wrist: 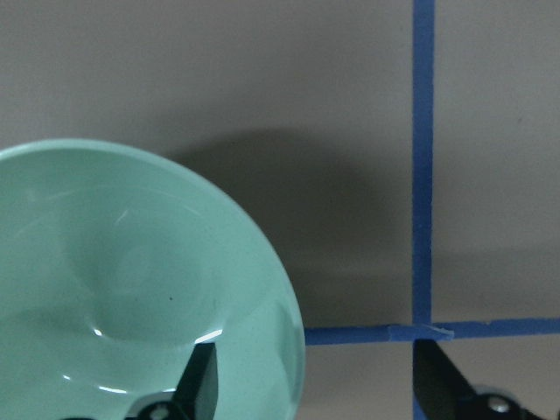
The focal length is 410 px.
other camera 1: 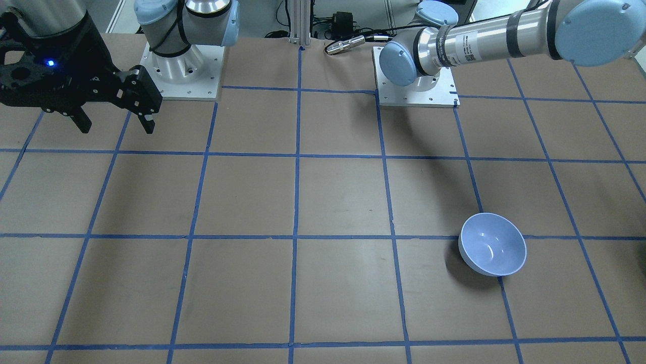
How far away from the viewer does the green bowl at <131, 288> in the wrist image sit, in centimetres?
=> 20.1 centimetres
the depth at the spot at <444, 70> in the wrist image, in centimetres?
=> 18.8 centimetres
